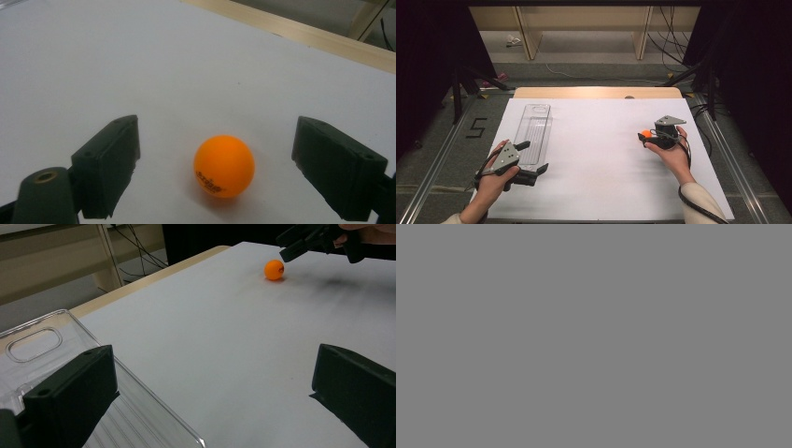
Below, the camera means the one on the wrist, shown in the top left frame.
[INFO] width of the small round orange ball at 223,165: 3.8 cm
